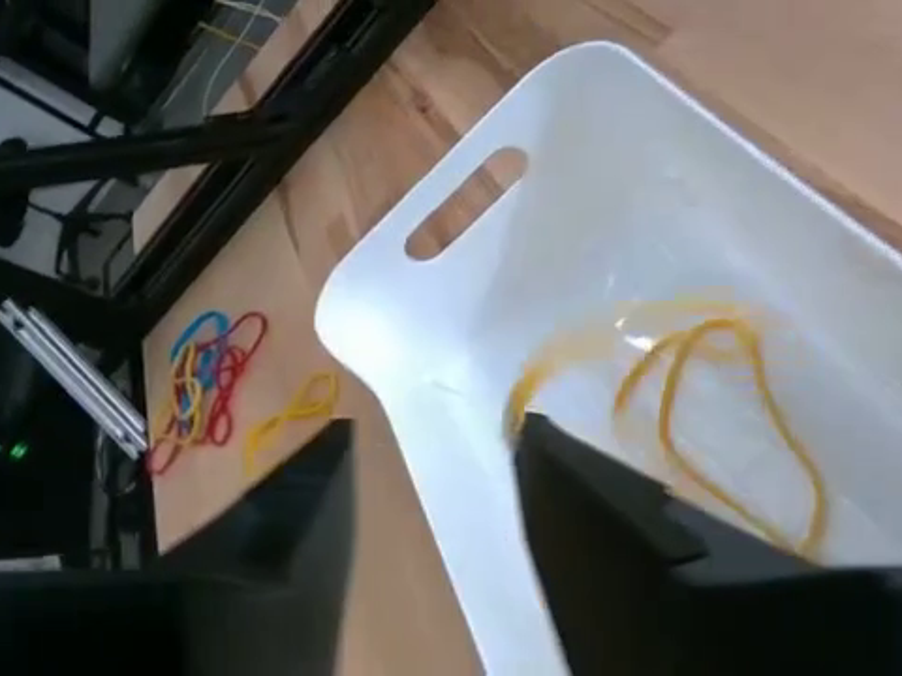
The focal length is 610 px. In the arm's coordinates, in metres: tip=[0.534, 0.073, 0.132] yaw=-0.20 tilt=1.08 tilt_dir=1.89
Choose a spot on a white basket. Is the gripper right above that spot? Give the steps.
White basket: pixel (651, 213)
Going straight down, the gripper lands at: (701, 543)
Error right in the picture ≈ 0.017 m (measured in the arm's xy plane; from this camera angle, the point appears left of the landing spot)
Error up in the picture ≈ 0.112 m
Picture right, in the arm's axes = (cos(yaw), sin(yaw)) = (cos(-0.20), sin(-0.20)) = (0.980, -0.199)
Picture up, in the arm's axes = (-sin(yaw), cos(yaw)) = (0.199, 0.980)
Move = error right × picture right + error up × picture up = 0.017 × (0.980, -0.199) + 0.112 × (0.199, 0.980) = (0.039, 0.106) m
Target = tip + move = (0.534, 0.073) + (0.039, 0.106) = (0.573, 0.179) m
Length of the move = √(0.039² + 0.106²) = 0.113 m
Lined up (within 0.02 m)? 0.113 ≥ 0.02, so no
